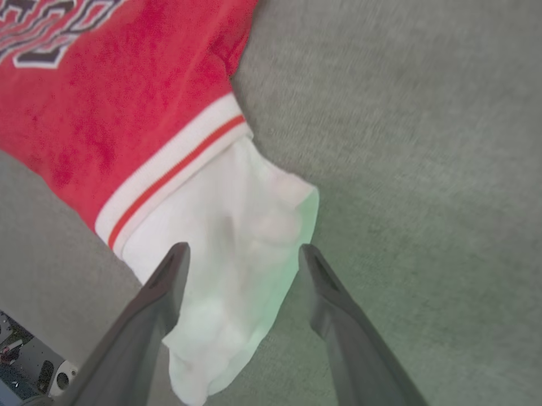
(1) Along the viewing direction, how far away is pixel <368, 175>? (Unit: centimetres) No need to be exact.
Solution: 13
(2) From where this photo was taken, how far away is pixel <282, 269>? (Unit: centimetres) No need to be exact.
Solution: 13
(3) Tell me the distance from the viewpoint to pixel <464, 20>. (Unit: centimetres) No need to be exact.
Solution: 13
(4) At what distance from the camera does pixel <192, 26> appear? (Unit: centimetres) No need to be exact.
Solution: 13
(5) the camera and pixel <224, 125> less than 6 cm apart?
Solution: No.
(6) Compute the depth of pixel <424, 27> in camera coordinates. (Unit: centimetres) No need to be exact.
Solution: 13
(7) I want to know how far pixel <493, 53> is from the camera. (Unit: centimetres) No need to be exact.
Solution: 12
